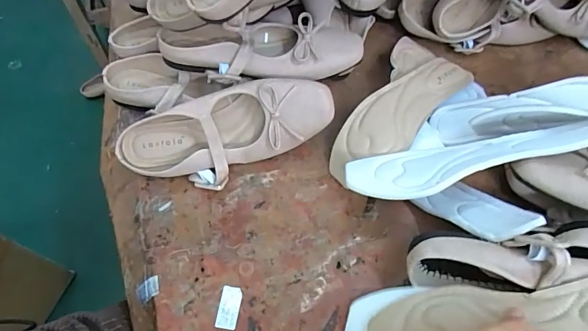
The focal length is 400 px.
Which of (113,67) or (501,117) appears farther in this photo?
(113,67)

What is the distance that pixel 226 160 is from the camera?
463 millimetres

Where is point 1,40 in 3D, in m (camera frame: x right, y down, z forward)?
(-1.203, -0.513, 1.653)

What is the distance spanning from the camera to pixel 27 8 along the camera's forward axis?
179.3 cm

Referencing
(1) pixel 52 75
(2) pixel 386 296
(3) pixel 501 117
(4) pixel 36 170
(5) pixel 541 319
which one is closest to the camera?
(5) pixel 541 319

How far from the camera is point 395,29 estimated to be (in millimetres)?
578

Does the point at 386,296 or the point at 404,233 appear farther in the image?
the point at 404,233

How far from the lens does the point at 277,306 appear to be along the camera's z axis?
406mm

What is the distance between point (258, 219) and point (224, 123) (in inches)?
4.78

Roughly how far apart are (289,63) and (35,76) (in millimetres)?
1461

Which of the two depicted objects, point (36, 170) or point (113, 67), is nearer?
point (113, 67)

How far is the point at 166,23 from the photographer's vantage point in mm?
488

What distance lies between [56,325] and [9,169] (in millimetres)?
1109

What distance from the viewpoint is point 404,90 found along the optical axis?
48.5 cm

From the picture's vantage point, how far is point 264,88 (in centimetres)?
44.1

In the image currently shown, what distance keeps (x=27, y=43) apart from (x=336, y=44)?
170.4cm

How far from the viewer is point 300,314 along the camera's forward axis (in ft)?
1.309

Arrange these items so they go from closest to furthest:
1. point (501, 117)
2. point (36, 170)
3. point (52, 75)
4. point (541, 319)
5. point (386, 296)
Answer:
point (541, 319) < point (386, 296) < point (501, 117) < point (36, 170) < point (52, 75)

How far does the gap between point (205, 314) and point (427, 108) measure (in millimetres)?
343

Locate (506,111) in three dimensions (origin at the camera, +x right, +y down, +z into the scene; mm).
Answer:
(220, -55, 418)

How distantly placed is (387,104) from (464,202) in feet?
0.469

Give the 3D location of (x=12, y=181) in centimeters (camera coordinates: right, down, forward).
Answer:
(-92.0, 5.2, 131.3)

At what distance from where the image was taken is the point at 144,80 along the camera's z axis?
1.796 feet
